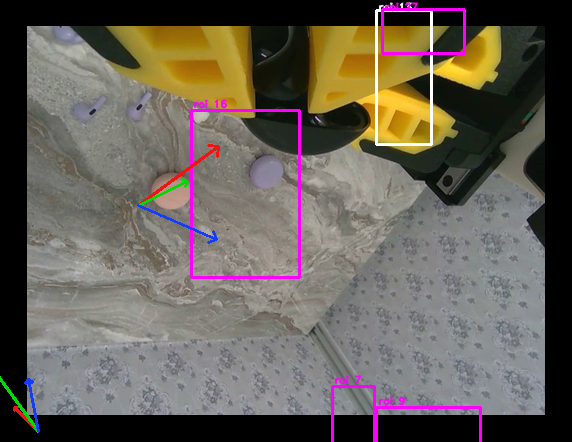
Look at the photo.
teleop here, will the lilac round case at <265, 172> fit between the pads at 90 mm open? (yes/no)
yes
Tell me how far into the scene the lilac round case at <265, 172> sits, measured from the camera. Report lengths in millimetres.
The lilac round case at <265, 172> sits 446 mm from the camera.
